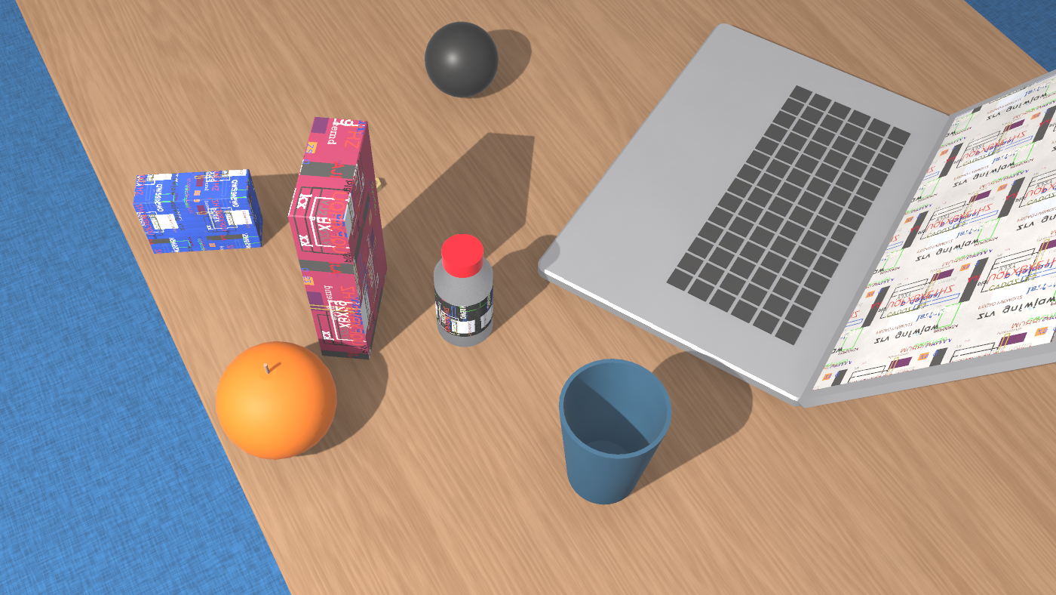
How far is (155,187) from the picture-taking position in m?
0.837

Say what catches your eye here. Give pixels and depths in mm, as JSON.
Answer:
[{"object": "bottle", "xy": [464, 291], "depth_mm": 781}]

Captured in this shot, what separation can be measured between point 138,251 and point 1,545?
1.012 meters

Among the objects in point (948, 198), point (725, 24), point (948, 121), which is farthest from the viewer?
point (725, 24)

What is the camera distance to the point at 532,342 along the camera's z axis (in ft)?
2.767

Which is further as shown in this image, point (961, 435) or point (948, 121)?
point (948, 121)

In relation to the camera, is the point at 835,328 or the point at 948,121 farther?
the point at 948,121

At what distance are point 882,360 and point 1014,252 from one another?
114 mm

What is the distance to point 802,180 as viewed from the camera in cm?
92.8

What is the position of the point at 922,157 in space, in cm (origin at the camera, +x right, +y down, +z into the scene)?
(34.7, -12.3, 94.9)

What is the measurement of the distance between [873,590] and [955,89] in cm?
51.2

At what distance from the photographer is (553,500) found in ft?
2.522

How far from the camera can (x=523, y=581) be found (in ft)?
2.411

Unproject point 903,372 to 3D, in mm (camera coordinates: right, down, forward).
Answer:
(255, 51, 732)

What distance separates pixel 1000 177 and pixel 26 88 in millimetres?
1987

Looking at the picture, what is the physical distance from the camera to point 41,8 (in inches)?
40.99

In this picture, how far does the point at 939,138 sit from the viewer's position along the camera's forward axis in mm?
960

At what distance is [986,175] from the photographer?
0.846 meters
